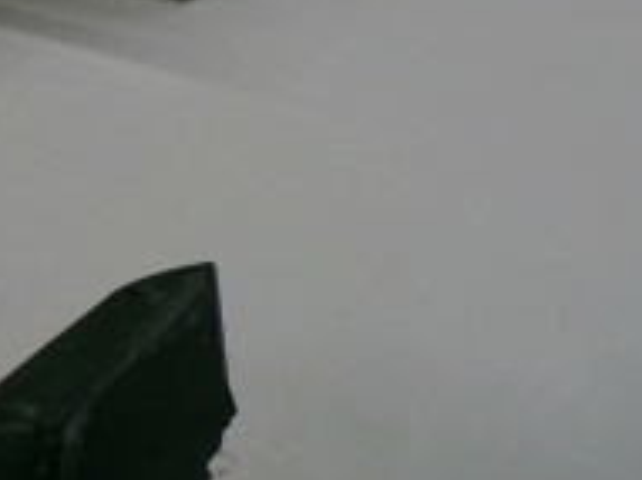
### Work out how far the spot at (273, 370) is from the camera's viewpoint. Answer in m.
0.181 m, roughly.

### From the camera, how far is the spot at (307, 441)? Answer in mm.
Estimated at 165 mm.

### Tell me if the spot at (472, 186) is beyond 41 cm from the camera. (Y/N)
N

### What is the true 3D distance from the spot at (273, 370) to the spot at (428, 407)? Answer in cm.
About 3.9 cm, straight-line.

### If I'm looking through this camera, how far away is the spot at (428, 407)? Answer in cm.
Around 16.5 cm.

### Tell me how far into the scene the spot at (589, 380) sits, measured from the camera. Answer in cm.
Approximately 16.1 cm.

